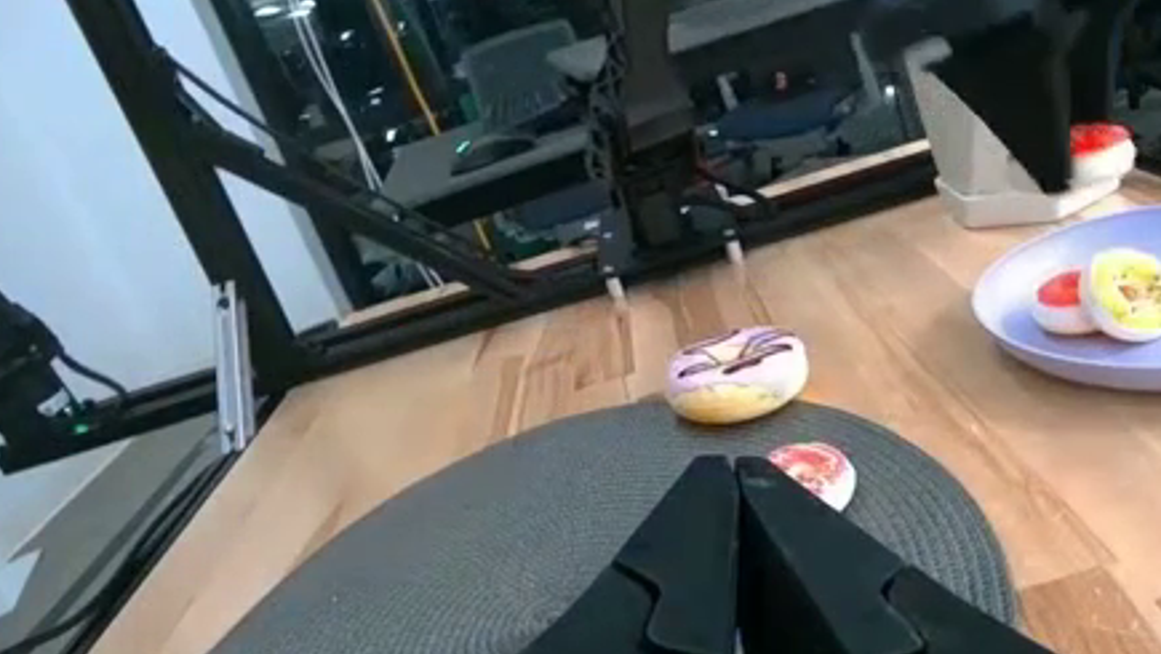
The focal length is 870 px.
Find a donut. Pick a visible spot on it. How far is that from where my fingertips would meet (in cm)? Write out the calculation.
Where the fingertips would meet: pixel (743, 491), depth ≈ 10.9 cm
Donut: pixel (740, 369), depth ≈ 47.3 cm
Forward = object depth - fingertip depth = 47.3 - 10.9 = 36.4 cm
Right of the fingertips ≈ 3.4 cm
Down from the fingertips ≈ -0.4 cm
Straight-line distance = √(forward² + right² + down²) = √(36.4² + 3.4² + (-0.4)²) = 36.6 cm
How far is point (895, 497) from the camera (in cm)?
37.9
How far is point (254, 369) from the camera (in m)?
0.755
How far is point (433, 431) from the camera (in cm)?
59.8
